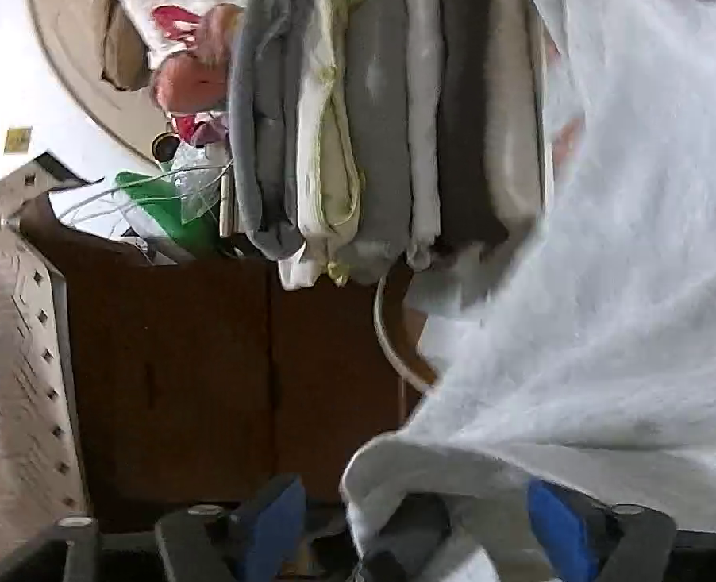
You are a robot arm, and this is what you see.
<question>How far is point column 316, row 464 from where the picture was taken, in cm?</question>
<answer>About 86.6 cm.</answer>
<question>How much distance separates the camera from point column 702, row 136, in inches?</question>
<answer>About 8.7 in.</answer>
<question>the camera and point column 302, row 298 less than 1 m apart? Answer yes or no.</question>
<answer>Yes.</answer>
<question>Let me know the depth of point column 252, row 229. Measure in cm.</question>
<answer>About 51.5 cm.</answer>
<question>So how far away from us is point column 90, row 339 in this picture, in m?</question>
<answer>About 0.824 m.</answer>
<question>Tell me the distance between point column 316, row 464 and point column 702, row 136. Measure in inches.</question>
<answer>About 29.7 in.</answer>
